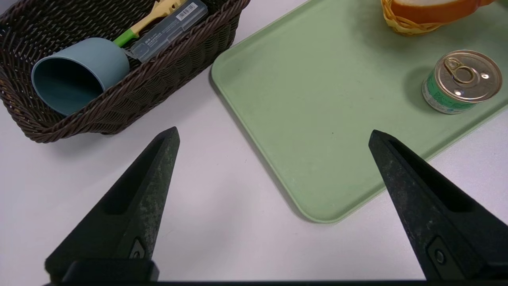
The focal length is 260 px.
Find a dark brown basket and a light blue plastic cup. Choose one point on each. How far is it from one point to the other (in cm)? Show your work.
Dark brown basket: pixel (45, 25), depth: about 33.5 cm
Light blue plastic cup: pixel (74, 74), depth: about 32.3 cm
Gap in the image plane: about 8.3 cm
Depth gap = 33.5 - 32.3 = 1.2 cm
Distance = sqrt(gap in the image plane^2 + depth gap^2) = sqrt(8.3^2 + 1.2^2) = 8.4 cm
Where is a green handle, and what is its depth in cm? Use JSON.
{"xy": [131, 36], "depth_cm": 38.2}
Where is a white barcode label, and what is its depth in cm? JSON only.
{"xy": [185, 12], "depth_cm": 37.1}
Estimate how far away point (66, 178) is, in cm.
35.7
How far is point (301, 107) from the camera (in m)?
0.33
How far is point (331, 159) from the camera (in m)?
0.31
